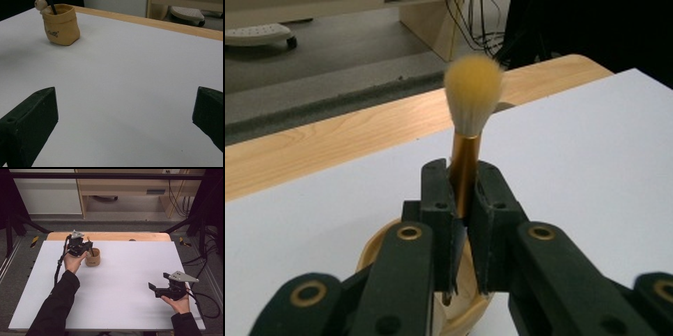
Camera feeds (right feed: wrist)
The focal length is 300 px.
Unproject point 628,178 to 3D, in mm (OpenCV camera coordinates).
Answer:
(189, 11, 334)

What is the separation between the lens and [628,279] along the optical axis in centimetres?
25.3

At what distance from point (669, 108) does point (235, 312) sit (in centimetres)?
54.3

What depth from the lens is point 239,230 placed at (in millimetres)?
230

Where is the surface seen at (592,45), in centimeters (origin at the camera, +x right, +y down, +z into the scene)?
(56.2, -48.3, 123.2)

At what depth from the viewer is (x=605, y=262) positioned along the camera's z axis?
0.26 metres

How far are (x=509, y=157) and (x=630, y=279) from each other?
150 mm

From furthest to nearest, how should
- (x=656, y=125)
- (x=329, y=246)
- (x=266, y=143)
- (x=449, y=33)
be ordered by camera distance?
(x=449, y=33) > (x=656, y=125) > (x=266, y=143) > (x=329, y=246)

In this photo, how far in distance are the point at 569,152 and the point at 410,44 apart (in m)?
1.64

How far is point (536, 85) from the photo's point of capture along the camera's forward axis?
18.61 inches

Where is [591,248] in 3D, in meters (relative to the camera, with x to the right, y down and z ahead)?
(0.120, 0.069, 0.268)

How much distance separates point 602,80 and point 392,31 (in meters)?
1.68

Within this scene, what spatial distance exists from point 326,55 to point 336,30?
12.41 inches

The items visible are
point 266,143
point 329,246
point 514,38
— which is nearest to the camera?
point 329,246

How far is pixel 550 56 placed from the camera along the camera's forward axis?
142.8 centimetres

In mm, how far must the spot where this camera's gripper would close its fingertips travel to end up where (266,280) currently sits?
181

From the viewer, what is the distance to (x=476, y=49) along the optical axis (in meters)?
1.79

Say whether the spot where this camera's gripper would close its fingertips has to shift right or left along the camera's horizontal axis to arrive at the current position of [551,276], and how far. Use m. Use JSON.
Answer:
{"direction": "right", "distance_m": 0.018}

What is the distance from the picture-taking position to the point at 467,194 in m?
0.10

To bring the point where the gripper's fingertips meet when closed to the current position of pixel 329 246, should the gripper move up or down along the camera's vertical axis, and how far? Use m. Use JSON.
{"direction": "down", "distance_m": 0.056}

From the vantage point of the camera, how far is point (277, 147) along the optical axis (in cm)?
31.8

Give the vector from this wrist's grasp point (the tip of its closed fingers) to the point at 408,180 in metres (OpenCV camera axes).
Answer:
(-0.041, 0.005, 0.176)

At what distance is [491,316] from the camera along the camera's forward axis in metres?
0.22

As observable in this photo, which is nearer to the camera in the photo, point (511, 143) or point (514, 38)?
point (511, 143)

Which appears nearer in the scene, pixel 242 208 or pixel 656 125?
pixel 242 208

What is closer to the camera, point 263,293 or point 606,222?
point 263,293

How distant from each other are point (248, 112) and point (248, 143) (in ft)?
3.68
